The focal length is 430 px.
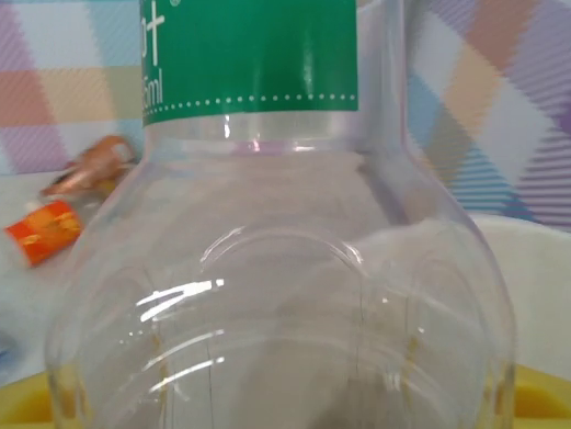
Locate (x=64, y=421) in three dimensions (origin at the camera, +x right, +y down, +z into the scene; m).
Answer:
(-0.031, 0.029, 0.060)

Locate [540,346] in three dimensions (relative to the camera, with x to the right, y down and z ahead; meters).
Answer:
(0.165, 0.085, 0.283)

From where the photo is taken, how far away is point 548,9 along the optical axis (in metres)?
0.390

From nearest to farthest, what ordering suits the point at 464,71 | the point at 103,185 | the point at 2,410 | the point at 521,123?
the point at 2,410, the point at 521,123, the point at 464,71, the point at 103,185

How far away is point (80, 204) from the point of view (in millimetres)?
581

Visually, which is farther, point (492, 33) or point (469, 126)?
point (469, 126)

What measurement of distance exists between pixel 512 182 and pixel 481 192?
0.183 ft

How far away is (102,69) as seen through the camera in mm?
583

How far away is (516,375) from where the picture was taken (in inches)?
2.78

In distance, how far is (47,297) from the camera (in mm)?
520

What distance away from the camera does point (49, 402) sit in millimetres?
65

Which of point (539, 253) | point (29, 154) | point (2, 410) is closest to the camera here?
point (2, 410)

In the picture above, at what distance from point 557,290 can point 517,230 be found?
50mm

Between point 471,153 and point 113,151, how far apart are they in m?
0.489

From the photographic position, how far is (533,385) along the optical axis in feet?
0.224

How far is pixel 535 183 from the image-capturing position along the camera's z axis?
43.2 cm

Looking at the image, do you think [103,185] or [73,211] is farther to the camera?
[103,185]

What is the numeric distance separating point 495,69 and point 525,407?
484 mm

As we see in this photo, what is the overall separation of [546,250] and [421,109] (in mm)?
423

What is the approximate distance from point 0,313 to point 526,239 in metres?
0.548

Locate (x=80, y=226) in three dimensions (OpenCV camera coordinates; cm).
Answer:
(-27.0, 1.6, 56.0)

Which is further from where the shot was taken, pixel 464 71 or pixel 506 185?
pixel 464 71

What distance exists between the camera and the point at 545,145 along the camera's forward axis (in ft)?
1.357
